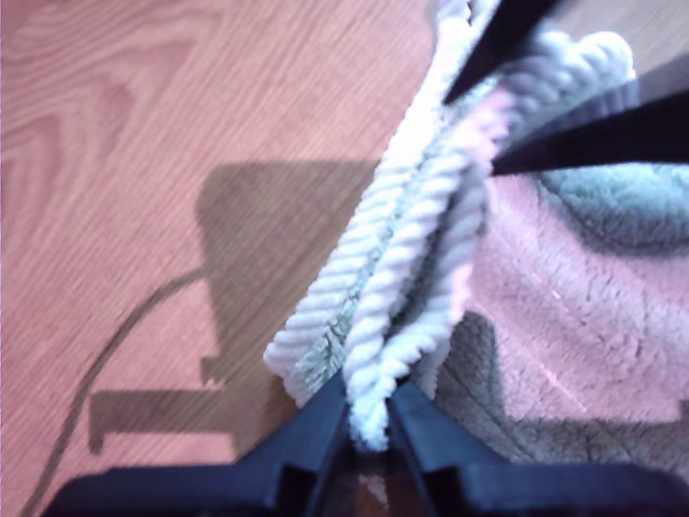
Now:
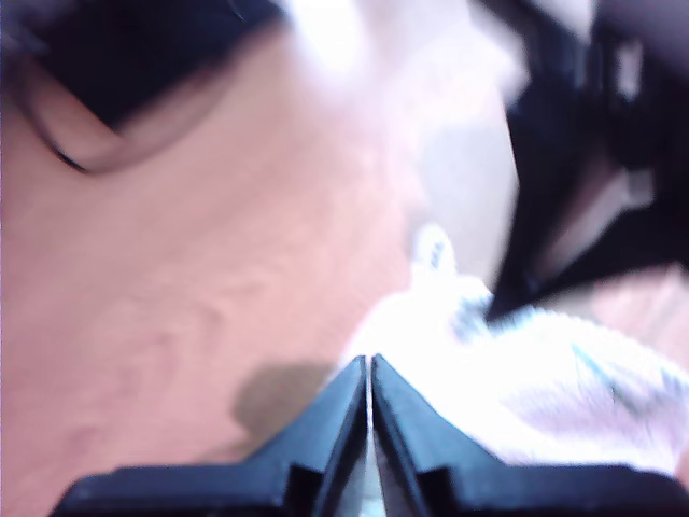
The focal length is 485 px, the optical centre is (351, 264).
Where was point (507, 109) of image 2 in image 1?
out of view
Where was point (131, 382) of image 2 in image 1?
[4, 189]
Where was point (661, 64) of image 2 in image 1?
out of view
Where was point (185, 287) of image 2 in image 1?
[70, 43]
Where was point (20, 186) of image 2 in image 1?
out of view
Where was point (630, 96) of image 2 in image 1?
out of view
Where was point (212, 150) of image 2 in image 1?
out of view
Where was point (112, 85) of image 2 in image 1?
out of view
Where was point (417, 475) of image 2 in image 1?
on the gripper
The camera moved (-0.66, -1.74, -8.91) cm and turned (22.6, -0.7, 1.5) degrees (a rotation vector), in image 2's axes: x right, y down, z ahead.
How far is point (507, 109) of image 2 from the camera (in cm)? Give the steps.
Same point in image 1: out of view, so can't triangulate
Depth ≈ 14.8 cm
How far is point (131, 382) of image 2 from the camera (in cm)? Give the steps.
Same point in image 1: (4, 189)
Lens distortion: small
Corrected for the turn = (4, 189) rotated by (-22.6, 0.7, -1.5) degrees = (6, 392)
Parallax in x = 6 − 131 = -125 px
Pixels from centre = 6 − 351 = -345 px
Depth = (focal length × move right − pixels from centre × move ahead) / parallax = (485 × (-0.66) − (-345) × (-8.91)) / (-125) = (-320.1 − 3073.95) / (-125) = -3394.05 / (-125) = 27.2 cm
